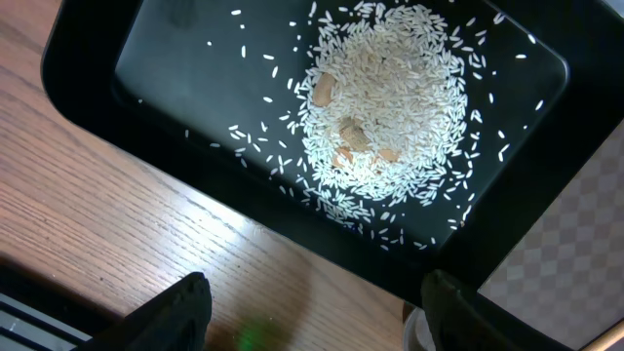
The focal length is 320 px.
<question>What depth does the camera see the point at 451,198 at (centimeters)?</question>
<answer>Approx. 21.9 cm</answer>
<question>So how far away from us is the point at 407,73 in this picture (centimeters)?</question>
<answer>Approx. 19.3 cm</answer>
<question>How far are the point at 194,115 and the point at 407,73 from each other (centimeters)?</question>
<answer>Approx. 13.5 cm</answer>
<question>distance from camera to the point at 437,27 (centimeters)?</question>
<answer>Approx. 18.8 cm</answer>
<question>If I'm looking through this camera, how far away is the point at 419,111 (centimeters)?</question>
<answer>Approx. 19.9 cm</answer>
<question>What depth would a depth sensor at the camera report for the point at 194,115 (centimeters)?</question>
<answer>Approx. 20.0 cm</answer>
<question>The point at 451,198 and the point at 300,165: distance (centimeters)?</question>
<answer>Approx. 10.7 cm</answer>
